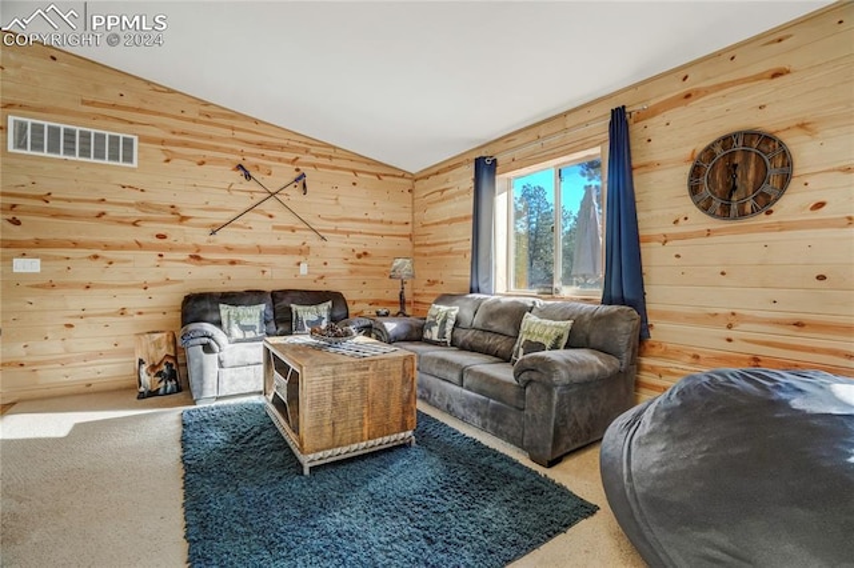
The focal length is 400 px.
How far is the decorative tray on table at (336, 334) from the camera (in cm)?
288.3
